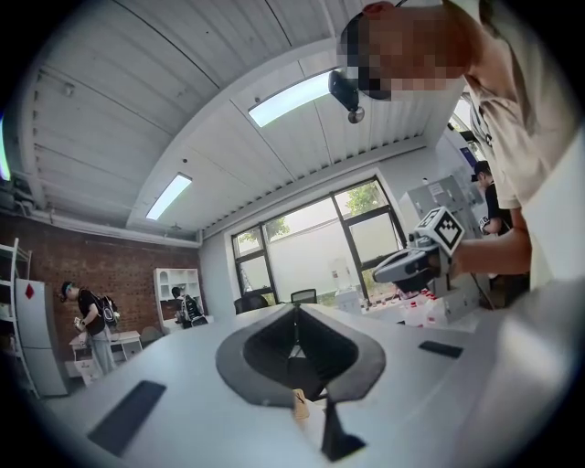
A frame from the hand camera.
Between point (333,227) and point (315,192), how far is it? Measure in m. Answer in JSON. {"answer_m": 0.74}
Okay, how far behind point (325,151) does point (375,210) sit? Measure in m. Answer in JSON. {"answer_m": 0.33}
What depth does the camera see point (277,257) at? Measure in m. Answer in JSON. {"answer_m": 2.89}
